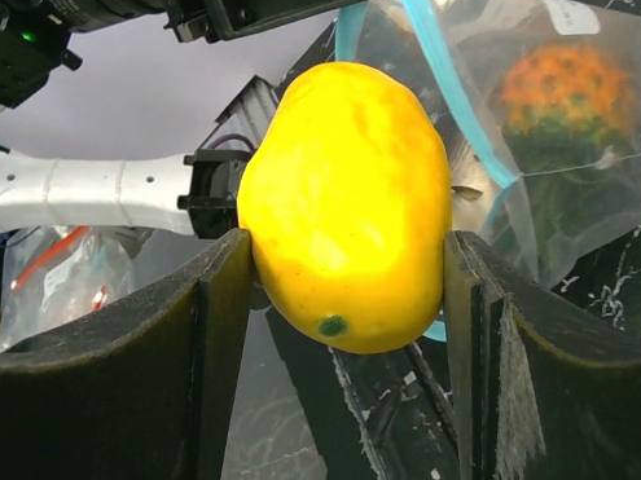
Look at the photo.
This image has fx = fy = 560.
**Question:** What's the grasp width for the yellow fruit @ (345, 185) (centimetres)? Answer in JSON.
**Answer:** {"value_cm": 5.6}

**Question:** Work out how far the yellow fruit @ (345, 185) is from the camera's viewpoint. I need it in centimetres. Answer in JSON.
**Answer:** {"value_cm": 13.9}

